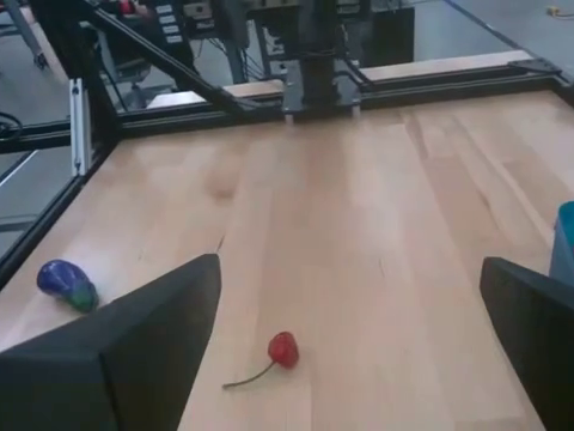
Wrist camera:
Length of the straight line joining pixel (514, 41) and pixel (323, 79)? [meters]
About 3.29m.
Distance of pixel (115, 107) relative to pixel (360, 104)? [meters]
About 0.41m.
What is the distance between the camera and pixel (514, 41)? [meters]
About 3.03m.
